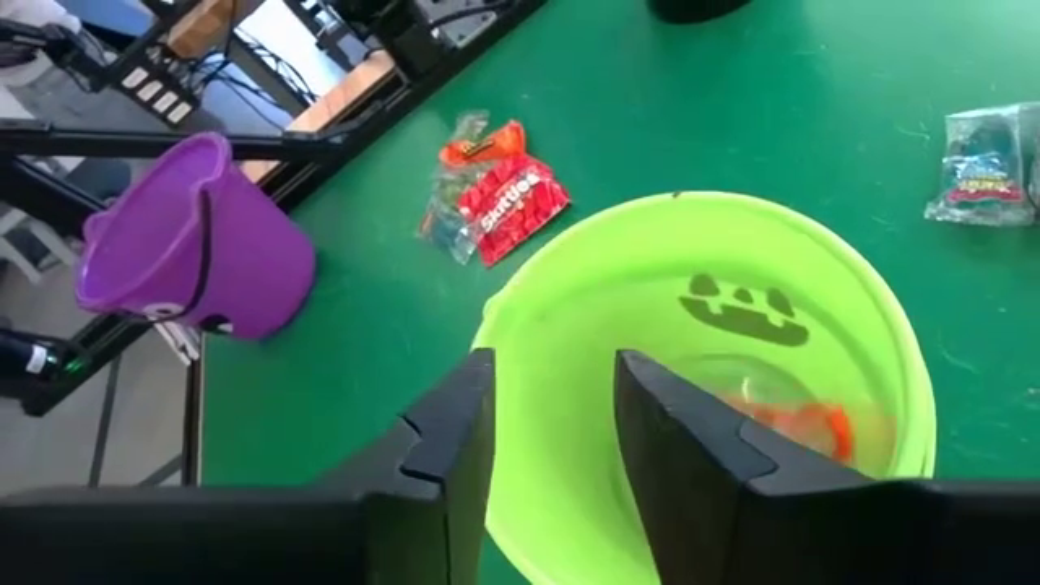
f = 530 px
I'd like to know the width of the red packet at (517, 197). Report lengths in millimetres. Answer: around 79 mm
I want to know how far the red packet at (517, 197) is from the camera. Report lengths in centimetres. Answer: around 39.9 cm
